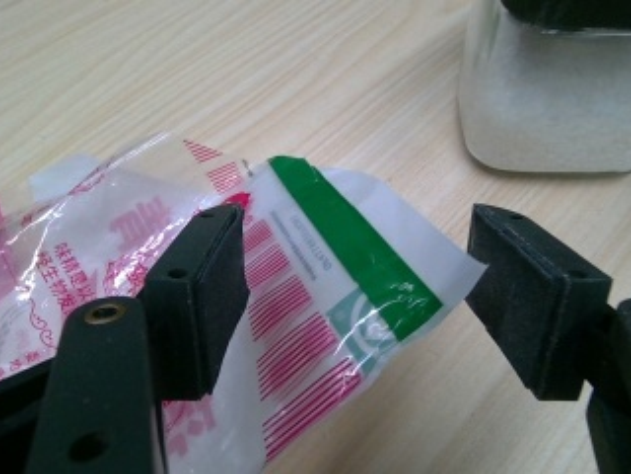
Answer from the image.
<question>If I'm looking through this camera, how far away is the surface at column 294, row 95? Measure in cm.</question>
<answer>21.7 cm</answer>
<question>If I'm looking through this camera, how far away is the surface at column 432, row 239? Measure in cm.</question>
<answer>9.3 cm</answer>
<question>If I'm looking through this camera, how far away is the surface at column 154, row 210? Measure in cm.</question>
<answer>14.5 cm</answer>
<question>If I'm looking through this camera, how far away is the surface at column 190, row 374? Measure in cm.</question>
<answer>7.4 cm</answer>
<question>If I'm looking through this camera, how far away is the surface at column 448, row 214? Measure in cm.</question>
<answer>16.9 cm</answer>
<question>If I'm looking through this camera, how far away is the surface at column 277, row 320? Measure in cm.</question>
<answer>10.3 cm</answer>
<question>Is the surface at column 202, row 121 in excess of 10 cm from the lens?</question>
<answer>Yes</answer>
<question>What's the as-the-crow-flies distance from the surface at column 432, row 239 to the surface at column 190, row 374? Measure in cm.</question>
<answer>5.6 cm</answer>
